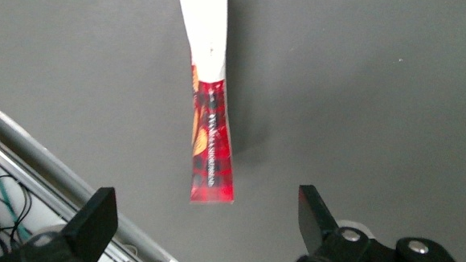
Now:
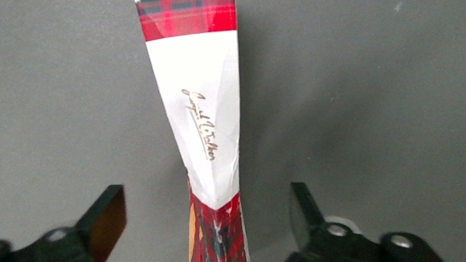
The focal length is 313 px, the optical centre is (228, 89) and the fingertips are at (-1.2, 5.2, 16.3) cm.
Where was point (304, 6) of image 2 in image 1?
out of view
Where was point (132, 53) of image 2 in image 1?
[162, 11]
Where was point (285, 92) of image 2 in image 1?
[262, 42]
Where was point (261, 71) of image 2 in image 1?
[246, 27]
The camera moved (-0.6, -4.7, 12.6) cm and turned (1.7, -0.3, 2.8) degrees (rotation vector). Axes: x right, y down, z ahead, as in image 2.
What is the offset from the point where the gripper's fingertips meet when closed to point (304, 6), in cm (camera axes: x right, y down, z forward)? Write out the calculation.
Match in image 1: out of view, so can't triangulate
Depth by eye ≈ 22.9 cm
Right of the camera = (x - centre x) × depth / focal length = (304 - 228) × 22.9 / 313 = 5.6 cm
Down from the camera = (y - centre y) × depth / focal length = (6 - 89) × 22.9 / 313 = -6.1 cm
From the fingertips = (right, down, depth) - fingertips = (5.6, -6.1, 22.9) - (-1.2, 5.2, 16.3) = (6.8, -11.3, 6.6) cm
Between the fingers? no
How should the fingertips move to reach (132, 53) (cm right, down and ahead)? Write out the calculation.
Match in image 1: (162, 11)
Lens distortion: small
Corrected for the turn = (162, 11) rotated by (-1.7, 0.3, -2.8) degrees = (161, 24)
Parallax in x = 161 - 132 = 29 px
Pixels from centre = 161 - 228 = -67 px
Depth = (focal length × move right - pixels from centre × move ahead) / parallax = (313 × (-0.6) - (-67) × 12.6) / 29 = (-187.8 - (-844.2)) / 29 = 656.4 / 29 = 22.6 cm
Right of the camera = (x - centre x) × depth / focal length = (132 - 228) × 22.6 / 313 = -6.9 cm
Down from the camera = (y - centre y) × depth / focal length = (53 - 89) × 22.6 / 313 = -2.6 cm
From the fingertips = (right, down, depth) - fingertips = (-6.9, -2.6, 22.6) - (-1.2, 5.2, 16.3) = (-5.7, -7.8, 6.3) cm
Between the fingers? no
